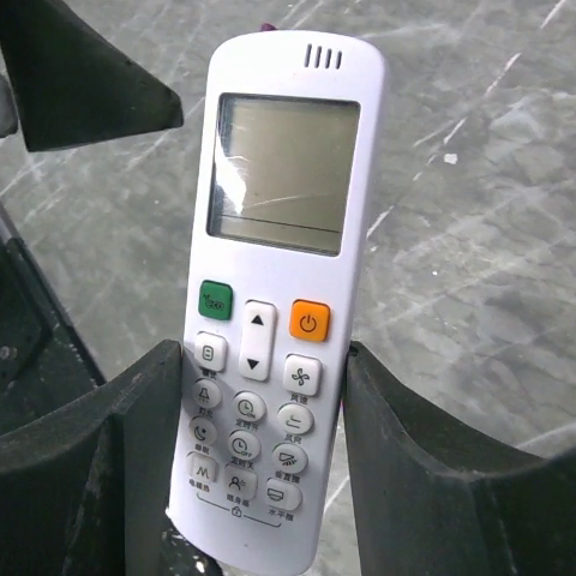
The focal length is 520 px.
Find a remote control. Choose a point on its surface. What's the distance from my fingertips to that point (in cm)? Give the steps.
Where the fingertips would meet: at (261, 351), depth ≈ 14.9 cm
Remote control: at (295, 89), depth ≈ 12.3 cm
Forward = object depth - fingertip depth = 12.3 - 14.9 = -2.6 cm
Right of the fingertips ≈ 0.9 cm
Down from the fingertips ≈ -6.5 cm
Total distance = √(forward² + right² + down²) = √((-2.6)² + 0.9² + (-6.5)²) = 7.1 cm
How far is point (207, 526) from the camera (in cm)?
14.8
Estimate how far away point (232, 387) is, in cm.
13.8
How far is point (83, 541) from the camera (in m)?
0.071
